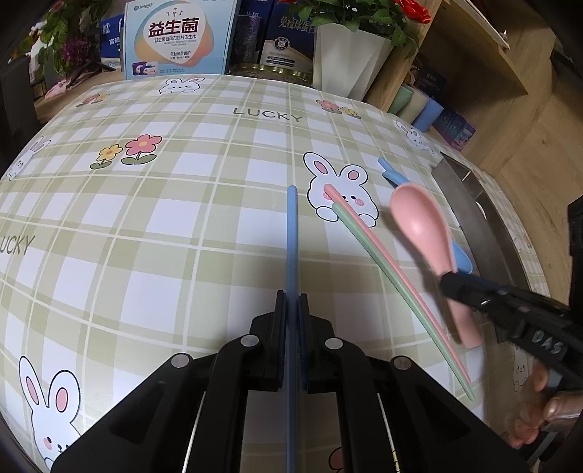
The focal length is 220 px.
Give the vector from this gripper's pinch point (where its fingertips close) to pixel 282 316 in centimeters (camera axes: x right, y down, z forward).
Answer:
(-0.3, -0.1, -3.1)

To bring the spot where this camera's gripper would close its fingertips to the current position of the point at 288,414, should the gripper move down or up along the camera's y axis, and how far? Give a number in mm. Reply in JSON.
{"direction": "down", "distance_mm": 58}

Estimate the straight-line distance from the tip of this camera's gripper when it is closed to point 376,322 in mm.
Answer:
63

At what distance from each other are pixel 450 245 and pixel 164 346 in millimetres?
197

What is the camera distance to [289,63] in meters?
0.513

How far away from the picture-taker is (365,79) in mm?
359

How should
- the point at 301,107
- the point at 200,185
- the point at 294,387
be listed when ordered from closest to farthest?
the point at 294,387 → the point at 200,185 → the point at 301,107

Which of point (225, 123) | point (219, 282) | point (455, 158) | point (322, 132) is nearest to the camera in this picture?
point (219, 282)

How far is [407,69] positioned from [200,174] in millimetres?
451

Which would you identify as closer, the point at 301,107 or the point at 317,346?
the point at 317,346

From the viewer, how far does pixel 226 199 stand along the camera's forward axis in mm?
165

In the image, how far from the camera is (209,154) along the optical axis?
0.621 feet

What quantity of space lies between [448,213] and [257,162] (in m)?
0.251

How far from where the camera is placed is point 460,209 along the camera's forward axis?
0.785ft

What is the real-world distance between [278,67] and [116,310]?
0.666 m

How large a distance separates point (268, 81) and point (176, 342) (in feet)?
1.438

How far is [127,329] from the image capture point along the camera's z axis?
9.6 centimetres

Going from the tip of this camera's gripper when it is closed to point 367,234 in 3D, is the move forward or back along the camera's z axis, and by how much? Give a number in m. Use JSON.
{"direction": "forward", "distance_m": 0.041}

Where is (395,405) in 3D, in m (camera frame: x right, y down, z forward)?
(0.034, 0.052, 0.051)

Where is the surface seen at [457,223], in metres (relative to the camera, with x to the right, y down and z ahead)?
(0.224, -0.024, 0.239)

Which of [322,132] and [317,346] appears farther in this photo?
[322,132]

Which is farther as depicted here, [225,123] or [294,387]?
[225,123]

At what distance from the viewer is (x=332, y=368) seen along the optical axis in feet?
0.232

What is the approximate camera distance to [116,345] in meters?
0.089

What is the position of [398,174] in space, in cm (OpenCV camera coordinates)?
(12.5, -7.7, 22.7)

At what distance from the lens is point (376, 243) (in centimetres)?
16.9

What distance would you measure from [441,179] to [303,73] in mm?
488
